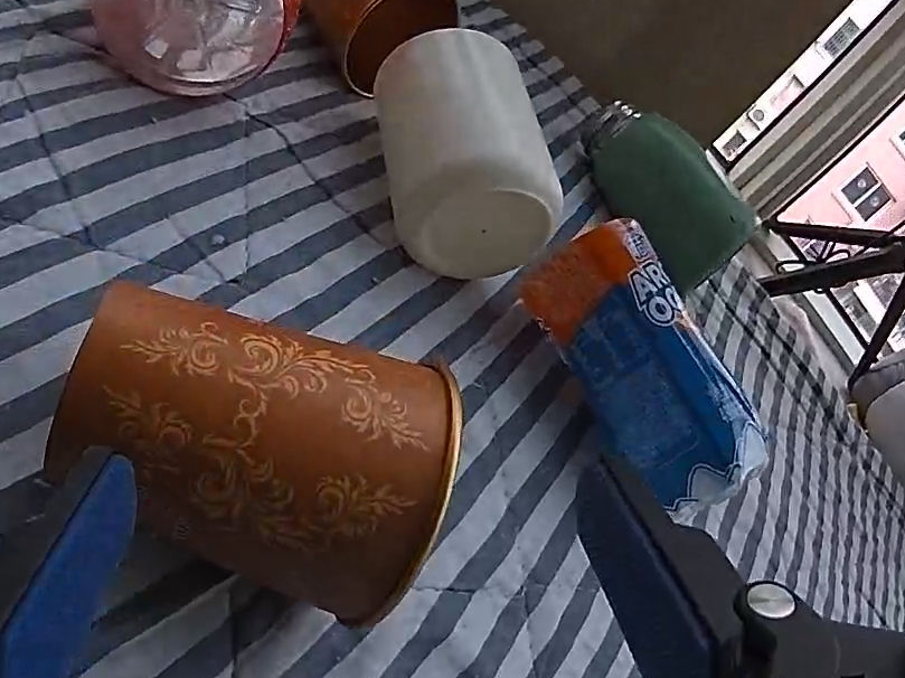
Please say whether the orange cup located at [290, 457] appears left or right of the green bottle in the photo. Answer: Left.
Moving the orange cup so it sits at the green bottle: farther from the camera, or closer to the camera? Answer: Farther.
Should the green bottle go down or up in the frame in order to reach the orange cup? Answer: Down.
Is the orange cup narrow enough for the robot's fingers, which open to 3 cm? Yes or no? Answer: No.
